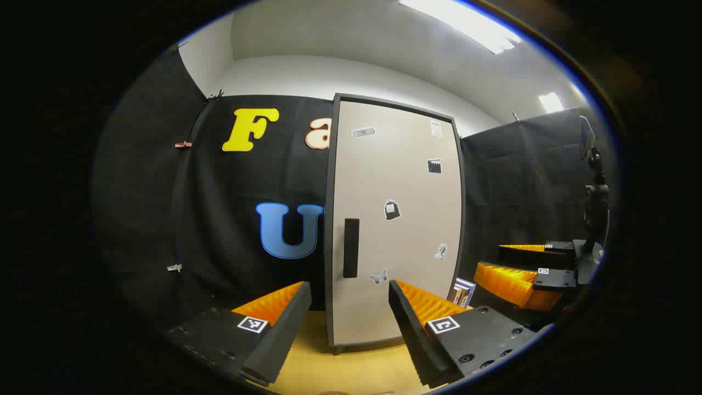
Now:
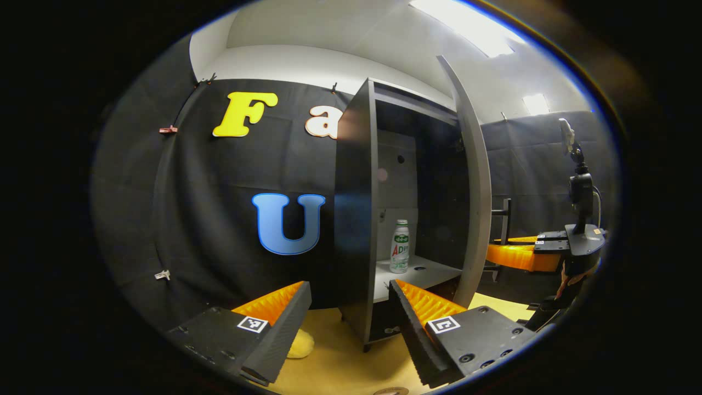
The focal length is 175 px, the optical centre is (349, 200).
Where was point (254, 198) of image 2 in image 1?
[258, 207]
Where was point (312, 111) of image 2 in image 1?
[313, 124]
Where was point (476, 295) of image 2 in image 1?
hidden
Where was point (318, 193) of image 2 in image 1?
[316, 204]
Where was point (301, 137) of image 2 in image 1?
[302, 150]
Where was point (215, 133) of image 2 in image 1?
[224, 148]
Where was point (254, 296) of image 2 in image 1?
[255, 296]
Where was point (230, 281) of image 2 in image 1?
[236, 279]
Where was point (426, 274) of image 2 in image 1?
hidden
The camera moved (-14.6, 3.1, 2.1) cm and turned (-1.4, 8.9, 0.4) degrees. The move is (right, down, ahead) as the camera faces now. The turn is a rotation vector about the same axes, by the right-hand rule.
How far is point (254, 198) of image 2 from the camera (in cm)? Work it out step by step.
Same point in image 1: (258, 207)
Lens distortion: too large to triangulate
Depth by eye: about 65.5 cm
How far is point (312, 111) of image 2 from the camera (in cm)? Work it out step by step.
Same point in image 1: (313, 124)
Lens distortion: too large to triangulate
Depth by eye: about 81.3 cm
